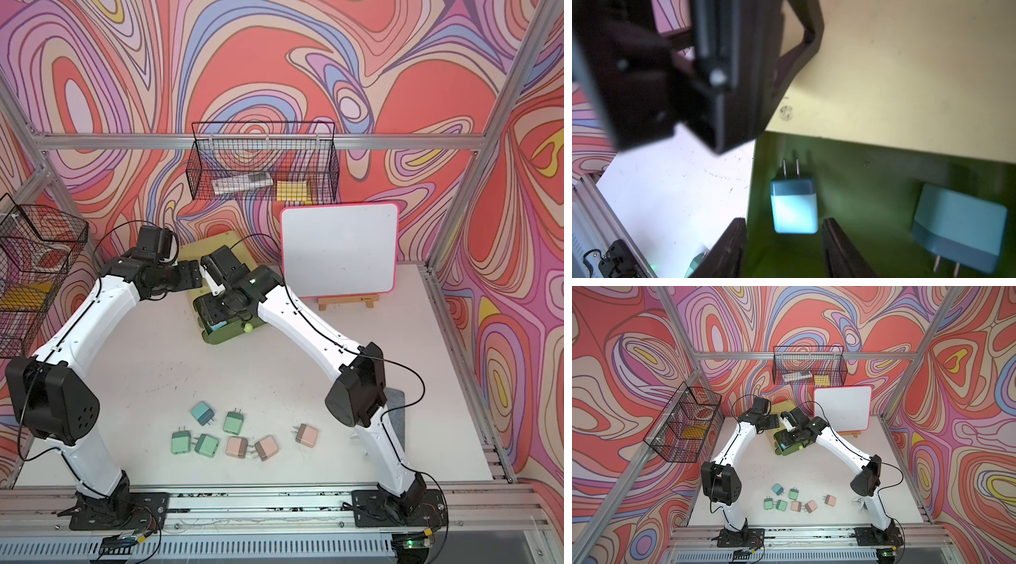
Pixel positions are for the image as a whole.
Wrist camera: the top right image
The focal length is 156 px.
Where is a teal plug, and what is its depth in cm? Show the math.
Pixel: (794, 207)
Endpoints: (771, 198), (816, 195)
Apparent size = sqrt((816 - 771)^2 + (198 - 195)^2) = 45 px
Physical size ≈ 4.1 cm
Distance from the camera = focal length * physical size / apparent size = 156 * 4.1 / 45 = 14.2 cm
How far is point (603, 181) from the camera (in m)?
0.402
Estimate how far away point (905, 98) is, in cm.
9.0
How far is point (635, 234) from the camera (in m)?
0.357
